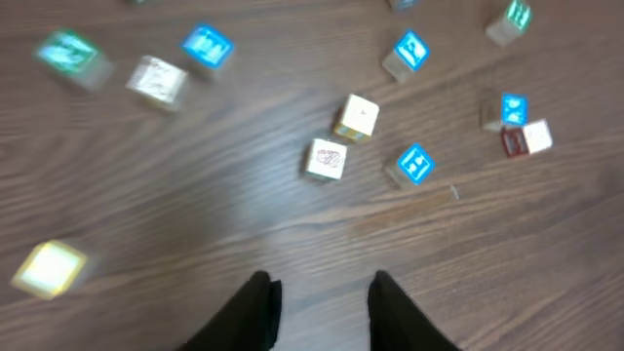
the blue-faced cube near (414, 163) vs the yellow cube near (47, 268) farther: The blue-faced cube
the pale cube near (327, 159) grasp width: 1.4 inches
sensor-to-pale cube near (327, 159) distance: 11.0 inches
estimated 3D distance, the pale cube near (327, 159) to the blue-faced cube near (414, 163): 3.4 inches
